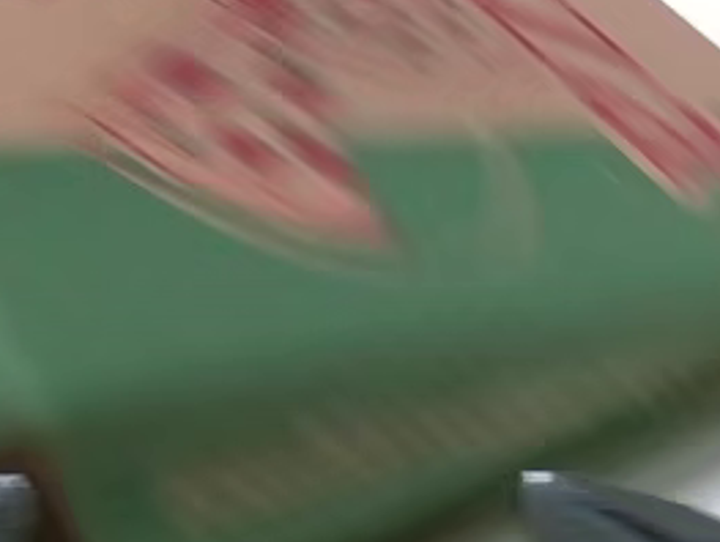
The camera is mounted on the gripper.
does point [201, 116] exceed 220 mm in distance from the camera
nope

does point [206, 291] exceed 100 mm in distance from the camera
yep

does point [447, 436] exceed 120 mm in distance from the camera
yep

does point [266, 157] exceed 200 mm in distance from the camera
nope

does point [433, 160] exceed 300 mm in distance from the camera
nope

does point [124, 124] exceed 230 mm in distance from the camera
nope

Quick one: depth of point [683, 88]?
about 248 mm

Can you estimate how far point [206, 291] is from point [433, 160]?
about 64 mm

